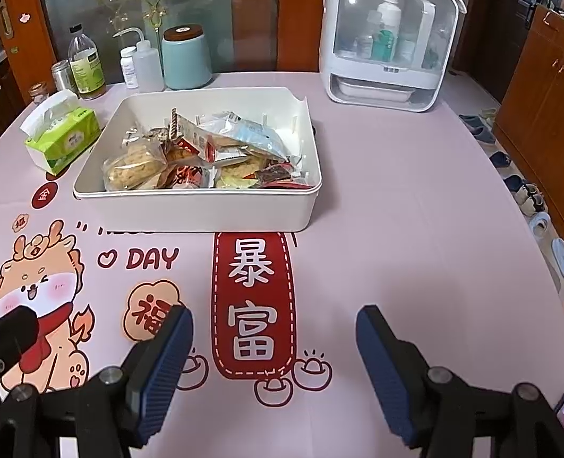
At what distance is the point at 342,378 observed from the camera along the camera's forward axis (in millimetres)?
317

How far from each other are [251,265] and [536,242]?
482 millimetres

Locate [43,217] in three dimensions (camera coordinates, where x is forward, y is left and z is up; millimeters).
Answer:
(430, 391, 17)

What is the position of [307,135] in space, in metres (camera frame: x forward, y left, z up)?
(0.462, -0.037, 0.138)

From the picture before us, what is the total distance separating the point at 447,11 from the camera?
455mm

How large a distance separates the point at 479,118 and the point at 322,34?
2.106 metres

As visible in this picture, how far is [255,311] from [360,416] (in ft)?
0.549

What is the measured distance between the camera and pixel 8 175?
493mm

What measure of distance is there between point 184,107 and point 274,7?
14.49 inches

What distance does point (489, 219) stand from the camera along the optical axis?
464 millimetres

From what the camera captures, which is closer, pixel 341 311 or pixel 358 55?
pixel 341 311

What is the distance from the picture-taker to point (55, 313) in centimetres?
33.5

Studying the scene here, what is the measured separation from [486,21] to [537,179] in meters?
1.828

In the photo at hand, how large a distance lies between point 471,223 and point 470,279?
10.9 cm

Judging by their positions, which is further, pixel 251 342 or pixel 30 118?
pixel 30 118

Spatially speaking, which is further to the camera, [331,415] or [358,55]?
[358,55]

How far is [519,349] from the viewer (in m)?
0.328

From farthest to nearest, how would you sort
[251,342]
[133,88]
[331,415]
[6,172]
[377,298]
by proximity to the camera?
[133,88]
[6,172]
[377,298]
[251,342]
[331,415]

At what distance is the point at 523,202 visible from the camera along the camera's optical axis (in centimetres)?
149.4

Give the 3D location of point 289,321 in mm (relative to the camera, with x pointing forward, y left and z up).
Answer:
(356, -8, -105)

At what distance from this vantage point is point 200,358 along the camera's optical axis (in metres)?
0.324

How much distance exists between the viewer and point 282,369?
32.1cm

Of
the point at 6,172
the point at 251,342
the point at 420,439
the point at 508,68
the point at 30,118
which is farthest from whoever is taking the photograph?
the point at 508,68
